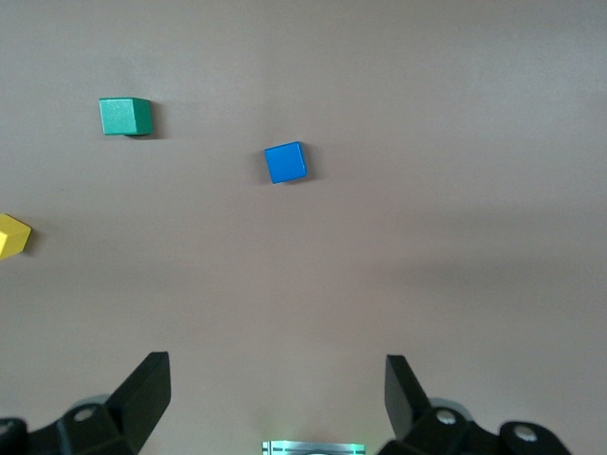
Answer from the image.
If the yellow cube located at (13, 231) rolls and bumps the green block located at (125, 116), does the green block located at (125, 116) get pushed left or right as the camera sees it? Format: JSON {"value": "right"}
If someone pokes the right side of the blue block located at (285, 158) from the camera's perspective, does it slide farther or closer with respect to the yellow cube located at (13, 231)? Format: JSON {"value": "closer"}
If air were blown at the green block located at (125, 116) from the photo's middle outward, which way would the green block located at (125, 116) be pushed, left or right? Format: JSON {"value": "left"}
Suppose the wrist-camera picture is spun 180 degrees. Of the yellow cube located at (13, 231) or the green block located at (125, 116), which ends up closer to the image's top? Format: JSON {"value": "the yellow cube"}
